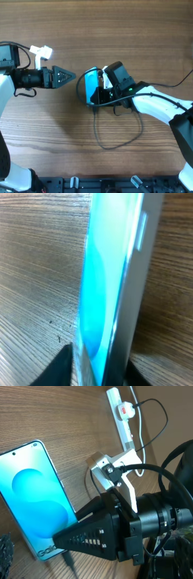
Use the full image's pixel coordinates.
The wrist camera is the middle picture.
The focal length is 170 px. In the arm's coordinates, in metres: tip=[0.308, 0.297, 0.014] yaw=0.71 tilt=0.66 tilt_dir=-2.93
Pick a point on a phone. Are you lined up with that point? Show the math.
Phone: pixel (106, 289)
Spot straight below the gripper: (113, 337)
Offset right in the image ~ 0.011 m (measured in the arm's xy plane; from this camera angle, the point appears left of the landing spot)
Offset up in the image ~ 0.037 m
Image right, in the arm's axes = (cos(yaw), sin(yaw)) = (cos(0.71), sin(0.71)) = (0.758, 0.652)
Image up, in the arm's axes = (-sin(yaw), cos(yaw)) = (-0.652, 0.758)
Move = offset right * image right + offset up * image up = 0.011 * (0.758, 0.652) + 0.037 * (-0.652, 0.758) = (-0.016, 0.035) m
New position = tip + move = (0.308, 0.297) + (-0.016, 0.035) = (0.292, 0.332) m
Length of the move = sqrt((-0.016)**2 + 0.035**2) = 0.038 m
Lined up (within 0.02 m)? 0.038 >= 0.02, so no
